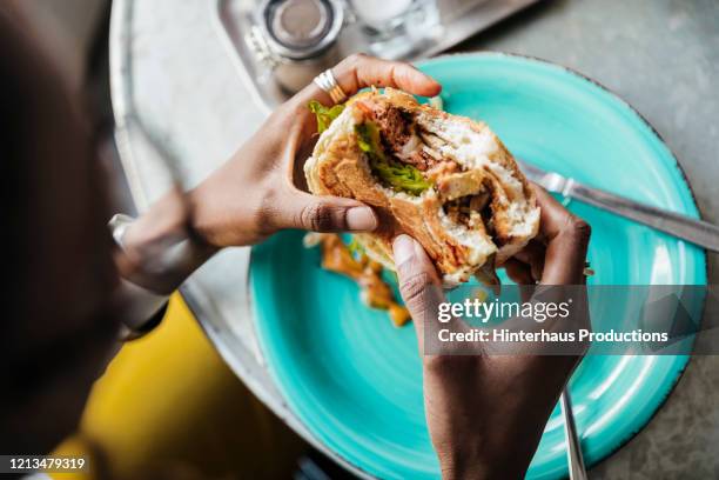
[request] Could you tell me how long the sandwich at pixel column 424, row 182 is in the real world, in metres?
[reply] That's around 0.120 m.
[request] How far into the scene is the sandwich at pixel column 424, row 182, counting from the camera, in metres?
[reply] 0.458 m or so.
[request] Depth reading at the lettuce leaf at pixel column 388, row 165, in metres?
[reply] It's roughly 0.467 m from the lens.
